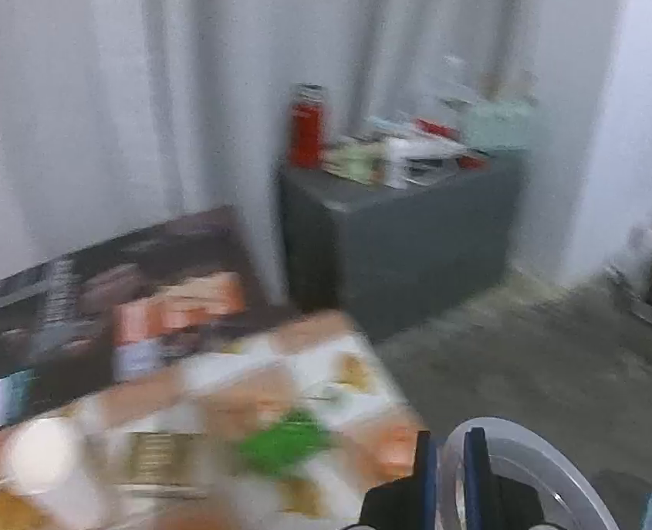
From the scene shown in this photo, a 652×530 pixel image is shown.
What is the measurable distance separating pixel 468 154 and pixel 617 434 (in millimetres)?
727

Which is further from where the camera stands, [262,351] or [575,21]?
[575,21]

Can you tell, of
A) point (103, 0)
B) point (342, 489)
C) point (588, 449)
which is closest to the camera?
point (342, 489)

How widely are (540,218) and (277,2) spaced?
0.904 meters

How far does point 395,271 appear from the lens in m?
1.039

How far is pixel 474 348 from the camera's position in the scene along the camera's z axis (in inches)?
43.26

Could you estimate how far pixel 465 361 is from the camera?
1.068 meters

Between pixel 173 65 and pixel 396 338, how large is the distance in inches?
31.75

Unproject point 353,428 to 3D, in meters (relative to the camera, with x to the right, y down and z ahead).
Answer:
(0.022, 0.144, 0.403)

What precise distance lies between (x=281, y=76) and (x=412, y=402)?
78.0 centimetres

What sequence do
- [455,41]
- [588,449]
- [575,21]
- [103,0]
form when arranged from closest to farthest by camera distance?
[103,0] < [588,449] < [575,21] < [455,41]

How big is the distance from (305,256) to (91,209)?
510 millimetres

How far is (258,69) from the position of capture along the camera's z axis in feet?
2.928

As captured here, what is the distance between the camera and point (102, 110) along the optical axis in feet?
2.763

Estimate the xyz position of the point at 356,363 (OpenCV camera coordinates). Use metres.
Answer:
(0.029, 0.096, 0.457)

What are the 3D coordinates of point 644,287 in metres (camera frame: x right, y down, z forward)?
(0.834, 0.039, 1.047)

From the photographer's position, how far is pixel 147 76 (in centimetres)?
78.7

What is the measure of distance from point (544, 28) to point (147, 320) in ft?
3.717

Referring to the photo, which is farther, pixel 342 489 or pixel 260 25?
pixel 260 25

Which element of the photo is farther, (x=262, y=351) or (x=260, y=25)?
(x=260, y=25)

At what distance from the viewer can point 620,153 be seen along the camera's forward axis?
1.082 metres

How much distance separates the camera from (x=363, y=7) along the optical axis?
3.414 feet

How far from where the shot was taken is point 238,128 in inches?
37.94
